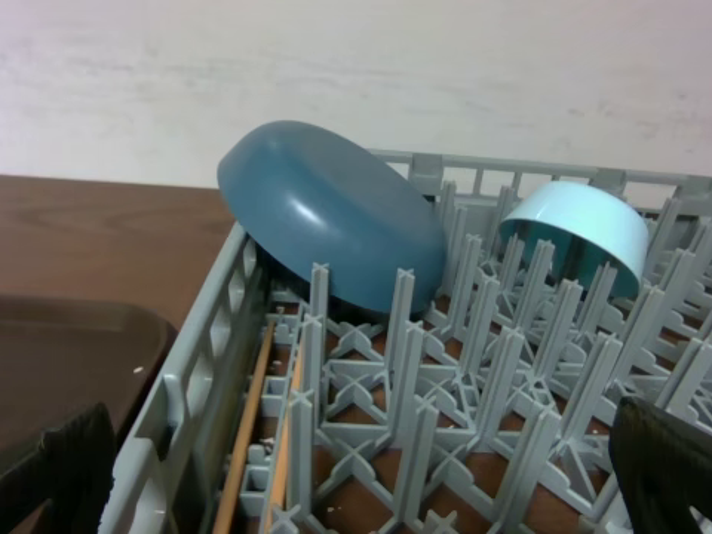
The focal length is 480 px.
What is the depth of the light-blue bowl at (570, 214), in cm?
33.8
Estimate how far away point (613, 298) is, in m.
0.401
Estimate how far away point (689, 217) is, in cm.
49.2
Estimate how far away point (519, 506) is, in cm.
23.2
